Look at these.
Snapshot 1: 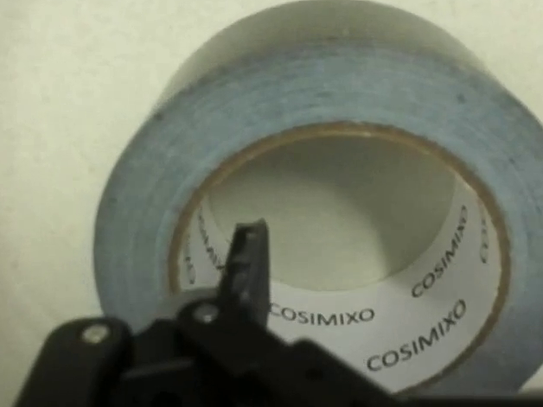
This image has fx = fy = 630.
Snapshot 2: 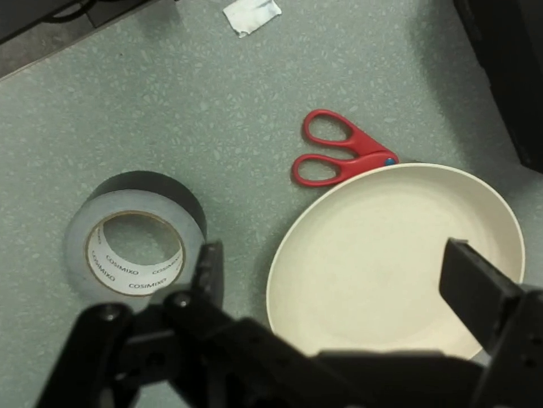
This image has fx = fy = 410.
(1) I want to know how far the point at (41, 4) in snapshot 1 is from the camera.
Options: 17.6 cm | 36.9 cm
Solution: 17.6 cm
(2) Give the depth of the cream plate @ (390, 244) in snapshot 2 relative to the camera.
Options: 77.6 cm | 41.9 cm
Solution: 41.9 cm
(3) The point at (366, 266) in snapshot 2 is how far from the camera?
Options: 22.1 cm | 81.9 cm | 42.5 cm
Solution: 42.5 cm
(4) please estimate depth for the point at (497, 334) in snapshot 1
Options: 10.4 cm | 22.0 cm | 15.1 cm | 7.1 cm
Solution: 15.1 cm
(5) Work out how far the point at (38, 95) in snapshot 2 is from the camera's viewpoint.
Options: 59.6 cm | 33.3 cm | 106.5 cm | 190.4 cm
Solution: 33.3 cm
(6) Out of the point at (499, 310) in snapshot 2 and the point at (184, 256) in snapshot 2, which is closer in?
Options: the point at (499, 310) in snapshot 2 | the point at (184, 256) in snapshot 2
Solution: the point at (499, 310) in snapshot 2
